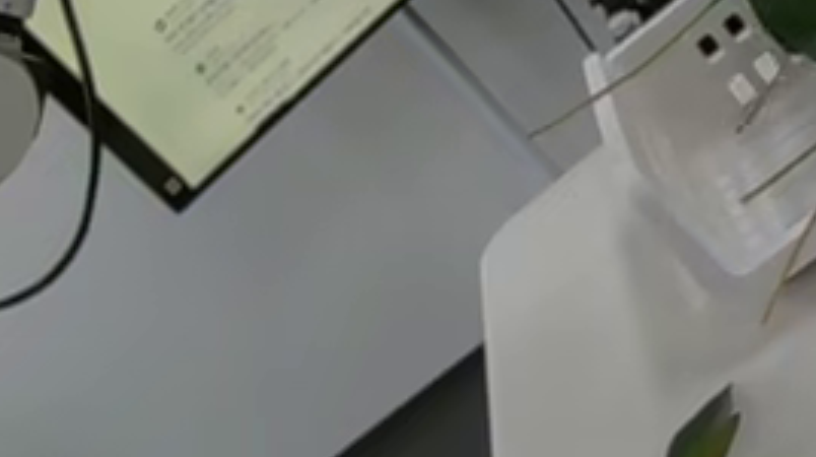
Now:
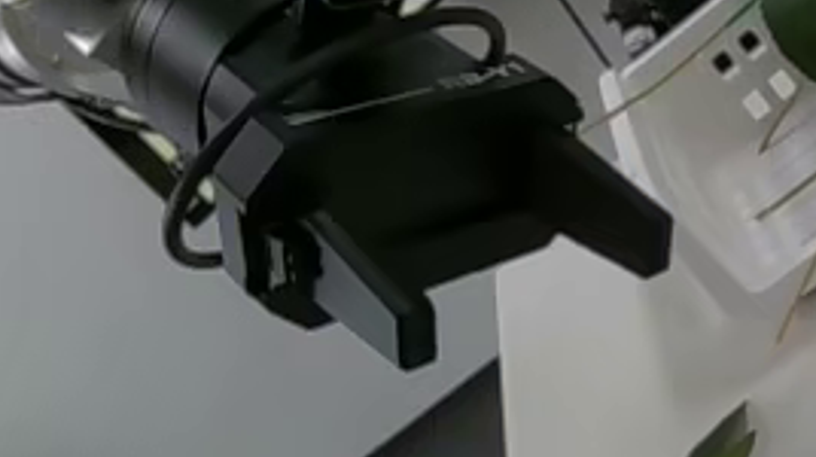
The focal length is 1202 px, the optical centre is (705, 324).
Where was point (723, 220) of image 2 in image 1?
[706, 204]
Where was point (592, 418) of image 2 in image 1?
[576, 403]
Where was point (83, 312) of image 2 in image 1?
[67, 298]
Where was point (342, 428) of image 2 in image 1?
[328, 414]
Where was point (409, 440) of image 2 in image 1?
[396, 426]
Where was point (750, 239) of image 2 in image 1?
[734, 222]
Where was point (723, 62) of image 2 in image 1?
[708, 45]
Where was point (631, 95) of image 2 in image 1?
[615, 78]
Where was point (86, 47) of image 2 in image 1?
moved
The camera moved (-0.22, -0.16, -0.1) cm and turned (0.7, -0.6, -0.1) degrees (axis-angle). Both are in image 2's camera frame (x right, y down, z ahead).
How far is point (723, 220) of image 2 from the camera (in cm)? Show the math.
Same point in image 1: (706, 204)
Lens distortion: small
Corrected for the turn = (706, 204) rotated by (-0.7, 0.6, 0.1) degrees = (719, 219)
Shift in x = 719 - 723 = -4 px, too small to triangulate
Depth ≈ 84.5 cm
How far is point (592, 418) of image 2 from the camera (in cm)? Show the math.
Same point in image 1: (576, 403)
Lens distortion: small
Corrected for the turn = (576, 403) rotated by (-0.7, 0.6, 0.1) degrees = (588, 417)
Shift in x = 588 - 592 = -4 px, too small to triangulate
Depth ≈ 80.7 cm
